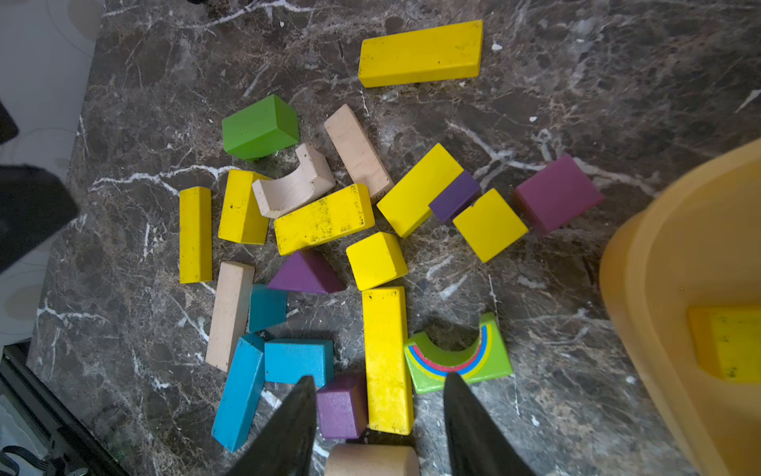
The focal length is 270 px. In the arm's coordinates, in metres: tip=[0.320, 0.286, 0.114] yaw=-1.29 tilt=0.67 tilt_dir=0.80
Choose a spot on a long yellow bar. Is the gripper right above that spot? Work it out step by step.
Long yellow bar: pixel (387, 358)
Going straight down, the gripper lands at: (433, 327)
Offset right in the picture ≈ -0.030 m
Offset up in the picture ≈ -0.020 m
Picture right, in the arm's axes = (cos(yaw), sin(yaw)) = (cos(-1.29), sin(-1.29)) = (0.277, -0.961)
Picture up, in the arm's axes = (-sin(yaw), cos(yaw)) = (0.961, 0.277)
Move = offset right × picture right + offset up × picture up = -0.030 × (0.277, -0.961) + (-0.020) × (0.961, 0.277) = (-0.028, 0.023) m
New position = tip + move = (0.320, 0.286) + (-0.028, 0.023) = (0.292, 0.309) m
Distance to move = √((-0.028)² + 0.023²) = 0.036 m
Lined up (within 0.02 m)? 0.036 ≥ 0.02, so no
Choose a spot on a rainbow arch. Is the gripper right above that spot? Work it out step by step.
Rainbow arch: pixel (457, 358)
Going straight down, the gripper lands at: (433, 327)
Offset right in the picture ≈ 0.017 m
Offset up in the picture ≈ -0.012 m
Picture right, in the arm's axes = (cos(yaw), sin(yaw)) = (cos(-1.29), sin(-1.29)) = (0.277, -0.961)
Picture up, in the arm's axes = (-sin(yaw), cos(yaw)) = (0.961, 0.277)
Move = offset right × picture right + offset up × picture up = 0.017 × (0.277, -0.961) + (-0.012) × (0.961, 0.277) = (-0.007, -0.020) m
New position = tip + move = (0.320, 0.286) + (-0.007, -0.020) = (0.313, 0.266) m
Distance to move = √((-0.007)² + (-0.020)²) = 0.021 m
Lined up (within 0.02 m)? 0.021 ≥ 0.02, so no
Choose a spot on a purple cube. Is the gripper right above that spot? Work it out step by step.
Purple cube: pixel (341, 406)
Going straight down, the gripper lands at: (433, 327)
Offset right in the picture ≈ -0.058 m
Offset up in the picture ≈ -0.048 m
Picture right, in the arm's axes = (cos(yaw), sin(yaw)) = (cos(-1.29), sin(-1.29)) = (0.277, -0.961)
Picture up, in the arm's axes = (-sin(yaw), cos(yaw)) = (0.961, 0.277)
Move = offset right × picture right + offset up × picture up = -0.058 × (0.277, -0.961) + (-0.048) × (0.961, 0.277) = (-0.062, 0.042) m
New position = tip + move = (0.320, 0.286) + (-0.062, 0.042) = (0.258, 0.328) m
Distance to move = √((-0.062)² + 0.042²) = 0.075 m
Lined up (within 0.02 m)? 0.075 ≥ 0.02, so no
